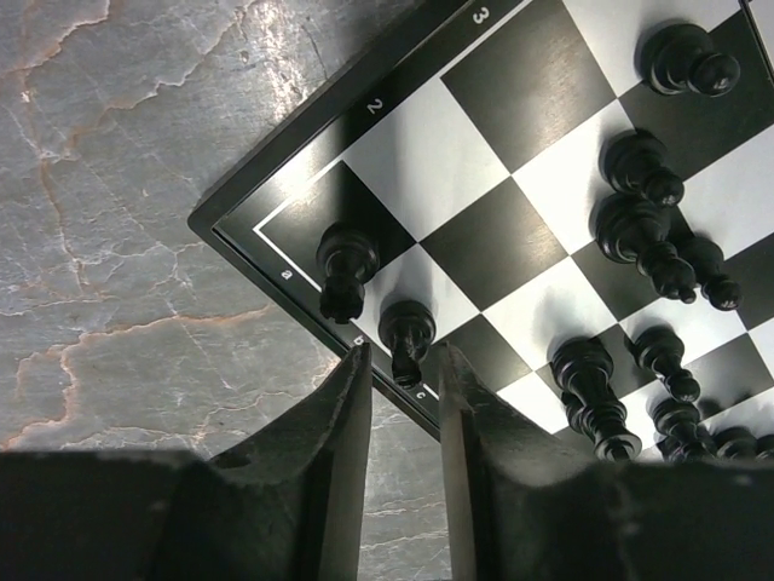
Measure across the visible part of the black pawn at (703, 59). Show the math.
True size ≈ 2.2 cm
Edge pixels: (641, 58), (737, 61)
Size in the image = √((737 − 641)² + (61 − 58)²) = 96 px
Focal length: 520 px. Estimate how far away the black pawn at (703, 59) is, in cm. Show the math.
Depth = focal length × true size ÷ size in the image = 520 × 2.2 ÷ 96 = 11.9 cm
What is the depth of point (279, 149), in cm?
13.4
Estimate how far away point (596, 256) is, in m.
0.15
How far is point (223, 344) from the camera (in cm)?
18.8
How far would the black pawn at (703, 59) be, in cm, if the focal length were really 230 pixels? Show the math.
Depth = focal length × true size ÷ size in the image = 230 × 2.2 ÷ 96 = 5.3 cm
